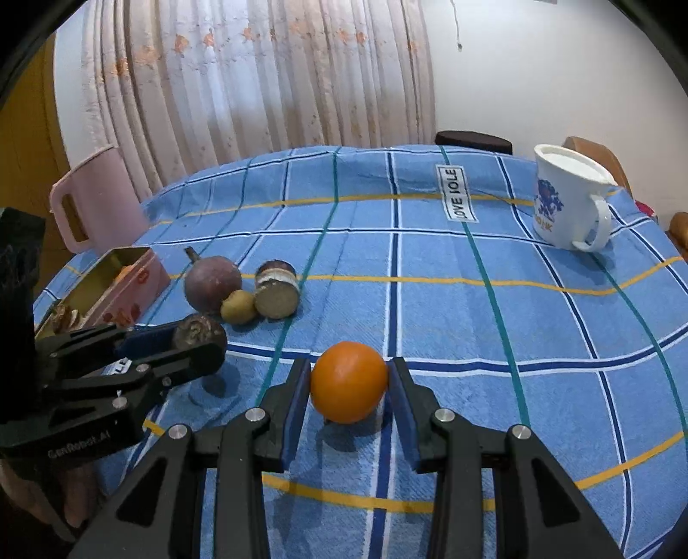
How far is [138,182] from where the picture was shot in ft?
2.379

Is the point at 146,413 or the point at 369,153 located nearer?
the point at 146,413

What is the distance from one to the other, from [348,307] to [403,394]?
10.6 centimetres

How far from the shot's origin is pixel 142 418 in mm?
75

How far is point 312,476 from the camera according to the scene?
0.107 metres

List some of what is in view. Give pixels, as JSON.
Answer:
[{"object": "white mug", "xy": [568, 201]}]

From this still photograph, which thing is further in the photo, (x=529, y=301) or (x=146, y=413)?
(x=529, y=301)

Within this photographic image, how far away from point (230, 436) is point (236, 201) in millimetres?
395

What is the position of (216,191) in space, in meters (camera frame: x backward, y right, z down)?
(-0.390, -0.225, -0.182)

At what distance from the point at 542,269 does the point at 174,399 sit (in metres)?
0.321

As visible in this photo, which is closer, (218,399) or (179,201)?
(218,399)

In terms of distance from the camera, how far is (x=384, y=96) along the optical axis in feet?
4.907

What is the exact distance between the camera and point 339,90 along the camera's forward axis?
47.43 inches

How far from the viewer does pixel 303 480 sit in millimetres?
106

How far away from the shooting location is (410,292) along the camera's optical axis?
19.4 cm

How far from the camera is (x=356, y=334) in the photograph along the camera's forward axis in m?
0.171

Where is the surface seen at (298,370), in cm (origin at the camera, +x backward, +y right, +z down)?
(-10.6, -2.0, 3.1)
